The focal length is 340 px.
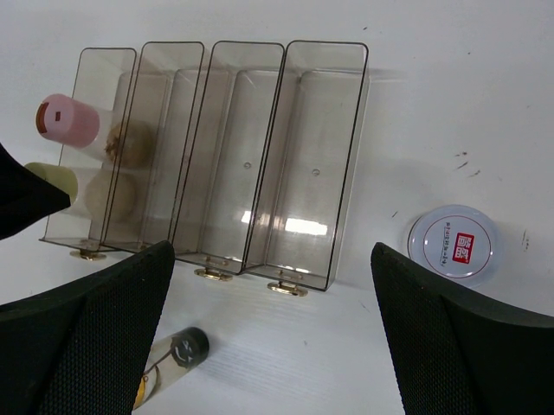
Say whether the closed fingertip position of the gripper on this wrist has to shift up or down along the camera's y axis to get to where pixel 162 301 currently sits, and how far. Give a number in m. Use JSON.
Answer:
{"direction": "down", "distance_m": 0.020}

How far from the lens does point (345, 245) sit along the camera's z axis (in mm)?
350

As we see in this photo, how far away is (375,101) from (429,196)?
0.373ft

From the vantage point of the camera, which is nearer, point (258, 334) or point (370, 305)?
point (370, 305)

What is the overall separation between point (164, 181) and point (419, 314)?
1.217ft

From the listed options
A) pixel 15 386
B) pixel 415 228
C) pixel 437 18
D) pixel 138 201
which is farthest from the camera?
pixel 138 201

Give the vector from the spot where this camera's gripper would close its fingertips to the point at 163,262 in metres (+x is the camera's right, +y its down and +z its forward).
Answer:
(-0.043, 0.004, -0.013)

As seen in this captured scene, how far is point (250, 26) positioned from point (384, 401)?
0.433 metres

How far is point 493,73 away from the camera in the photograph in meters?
0.329

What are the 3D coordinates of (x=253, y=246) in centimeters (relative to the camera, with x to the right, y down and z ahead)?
(-3.1, 4.2, 33.8)

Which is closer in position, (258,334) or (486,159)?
(486,159)

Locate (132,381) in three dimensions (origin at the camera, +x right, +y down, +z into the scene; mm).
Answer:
(-50, 58, 110)

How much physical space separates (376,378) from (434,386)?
0.280 m

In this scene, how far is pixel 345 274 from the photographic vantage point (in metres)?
0.347

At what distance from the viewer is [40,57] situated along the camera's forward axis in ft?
1.587

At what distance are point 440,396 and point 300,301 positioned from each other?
0.919 feet

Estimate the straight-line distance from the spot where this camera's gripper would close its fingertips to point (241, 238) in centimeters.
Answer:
23.4

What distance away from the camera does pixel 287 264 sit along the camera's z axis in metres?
0.363

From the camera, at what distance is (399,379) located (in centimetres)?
11.1

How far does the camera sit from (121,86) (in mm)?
443

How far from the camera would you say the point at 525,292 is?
0.304 meters

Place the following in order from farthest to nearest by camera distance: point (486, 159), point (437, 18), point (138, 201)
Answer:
point (138, 201), point (437, 18), point (486, 159)

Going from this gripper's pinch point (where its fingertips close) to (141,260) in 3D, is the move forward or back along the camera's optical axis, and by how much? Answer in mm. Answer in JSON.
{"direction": "back", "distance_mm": 32}

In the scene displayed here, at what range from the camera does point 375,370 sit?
1.085 ft

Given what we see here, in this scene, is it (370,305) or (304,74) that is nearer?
(370,305)

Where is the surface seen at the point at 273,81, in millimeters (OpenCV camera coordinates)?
(-13, -141, 389)

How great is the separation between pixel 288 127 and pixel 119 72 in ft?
0.820
